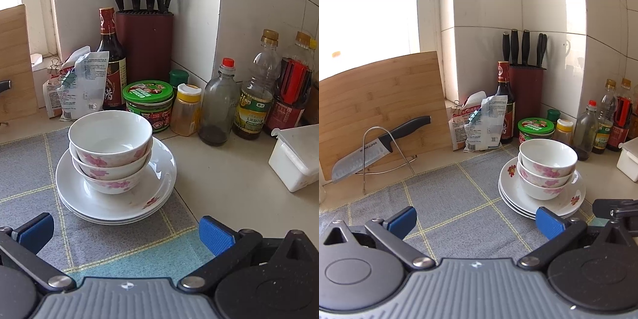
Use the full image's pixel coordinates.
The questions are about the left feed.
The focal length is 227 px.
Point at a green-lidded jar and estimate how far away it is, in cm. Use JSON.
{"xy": [149, 104], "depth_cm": 42.0}
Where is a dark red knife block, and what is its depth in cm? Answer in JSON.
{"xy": [145, 44], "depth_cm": 44.7}
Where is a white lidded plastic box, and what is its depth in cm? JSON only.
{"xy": [313, 156], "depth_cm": 29.7}
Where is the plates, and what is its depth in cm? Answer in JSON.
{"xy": [159, 174], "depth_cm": 34.1}
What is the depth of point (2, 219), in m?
0.322
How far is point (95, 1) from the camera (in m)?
0.434
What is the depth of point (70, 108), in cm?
48.9
